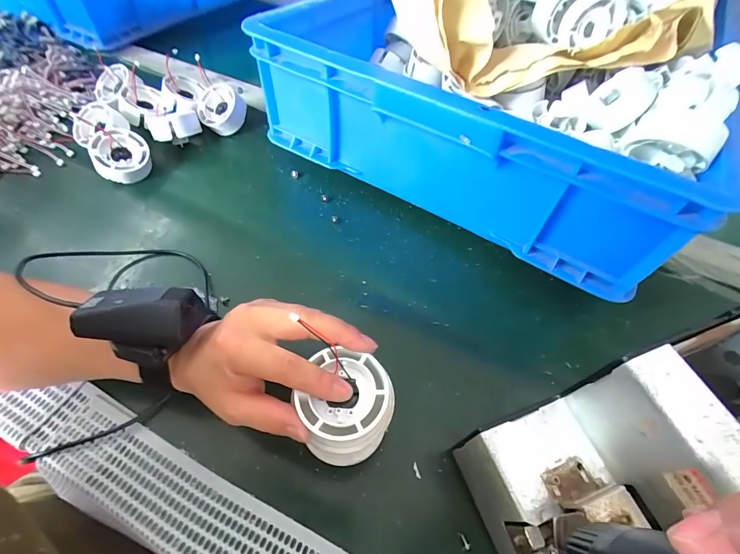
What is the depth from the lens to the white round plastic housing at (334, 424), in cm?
23.9
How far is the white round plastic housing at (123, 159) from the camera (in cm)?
40.0
